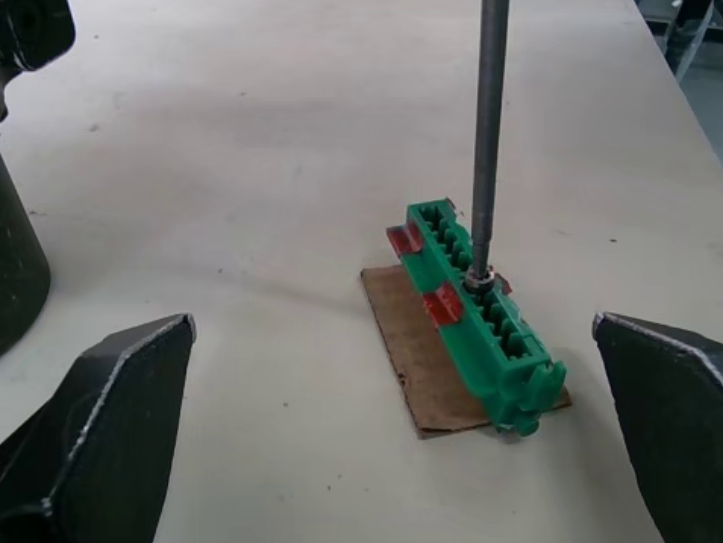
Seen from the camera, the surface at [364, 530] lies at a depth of eight centimetres.
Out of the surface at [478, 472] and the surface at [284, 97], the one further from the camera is the surface at [284, 97].
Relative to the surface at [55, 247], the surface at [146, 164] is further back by two centimetres.
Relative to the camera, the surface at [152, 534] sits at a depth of eight centimetres.
